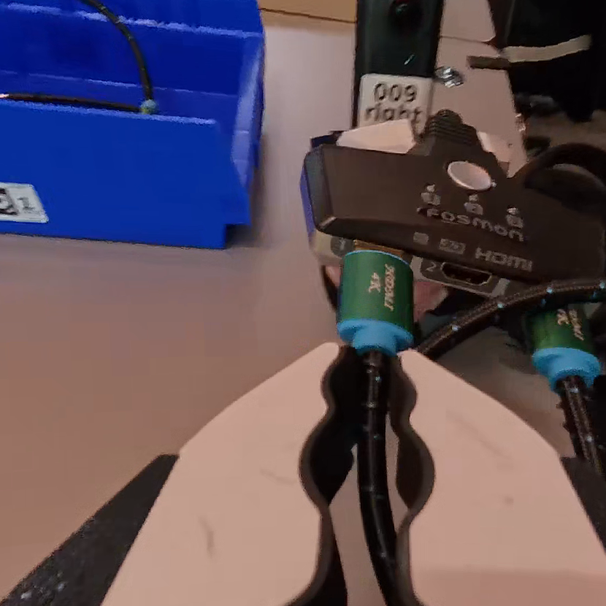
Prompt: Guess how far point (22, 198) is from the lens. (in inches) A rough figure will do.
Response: 16

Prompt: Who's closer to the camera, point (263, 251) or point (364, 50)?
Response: point (364, 50)

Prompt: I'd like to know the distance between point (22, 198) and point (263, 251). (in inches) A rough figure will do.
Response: 6

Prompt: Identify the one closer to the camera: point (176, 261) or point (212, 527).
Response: point (212, 527)

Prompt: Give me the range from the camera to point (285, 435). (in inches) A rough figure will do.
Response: 4

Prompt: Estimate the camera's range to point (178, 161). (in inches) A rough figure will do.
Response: 15

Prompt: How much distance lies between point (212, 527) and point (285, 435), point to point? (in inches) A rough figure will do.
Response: 1

